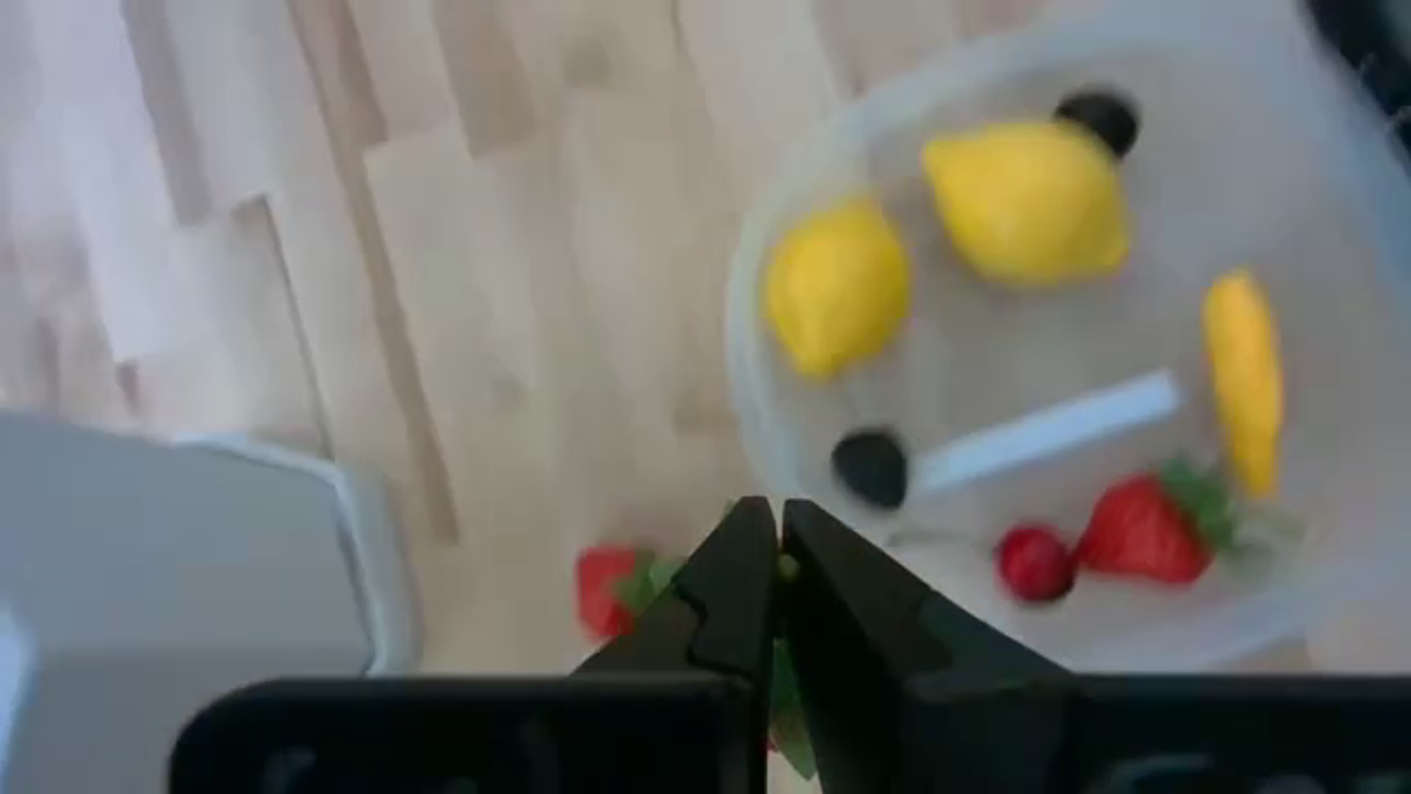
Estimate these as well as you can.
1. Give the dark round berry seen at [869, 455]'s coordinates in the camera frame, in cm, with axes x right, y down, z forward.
(5.0, 1.6, 22.6)
